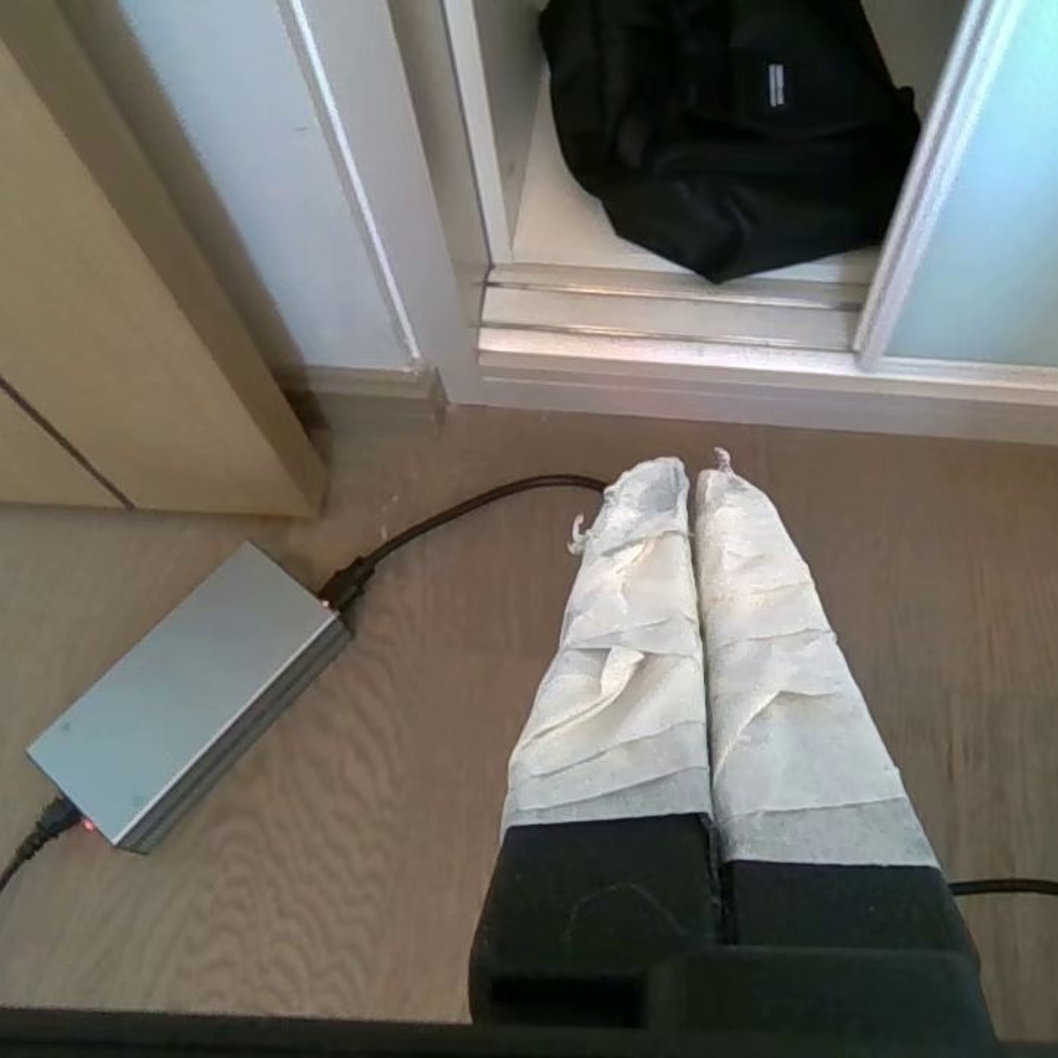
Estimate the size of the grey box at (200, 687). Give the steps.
Actual span ≈ 21.3 cm
Edges: (80, 808), (301, 586)
Apparent span = √((301 - 80)² + (808 - 586)²) = 313 px
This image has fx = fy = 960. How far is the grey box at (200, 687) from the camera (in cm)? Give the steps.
Distance = focal length × actual span / apparent span = 960 × 21.3 / 313 = 65.3 cm
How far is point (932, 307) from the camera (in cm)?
69.7
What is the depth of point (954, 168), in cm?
57.4
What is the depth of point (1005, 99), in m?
0.528
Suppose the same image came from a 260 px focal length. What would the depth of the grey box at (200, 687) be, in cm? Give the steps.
Distance = focal length × actual span / apparent span = 260 × 21.3 / 313 = 17.7 cm
